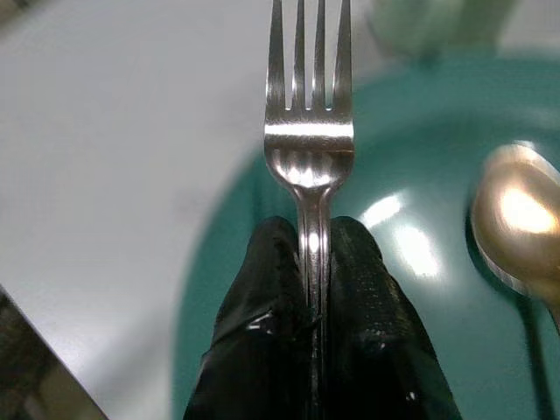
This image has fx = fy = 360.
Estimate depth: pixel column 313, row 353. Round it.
Approx. 7 centimeters

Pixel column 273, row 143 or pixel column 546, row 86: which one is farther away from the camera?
Pixel column 546, row 86

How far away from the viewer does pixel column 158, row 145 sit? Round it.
Approx. 20 centimeters

